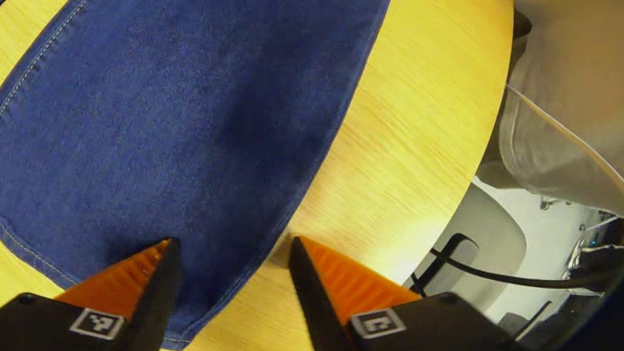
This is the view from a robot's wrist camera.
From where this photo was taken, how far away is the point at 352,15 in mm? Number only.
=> 151
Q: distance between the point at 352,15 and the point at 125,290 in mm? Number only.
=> 197
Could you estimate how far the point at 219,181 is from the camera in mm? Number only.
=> 137
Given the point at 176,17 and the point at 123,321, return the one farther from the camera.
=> point at 176,17
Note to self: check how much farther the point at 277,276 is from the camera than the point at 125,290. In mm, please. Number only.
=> 69
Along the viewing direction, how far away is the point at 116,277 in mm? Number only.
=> 91
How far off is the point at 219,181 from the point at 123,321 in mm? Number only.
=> 88
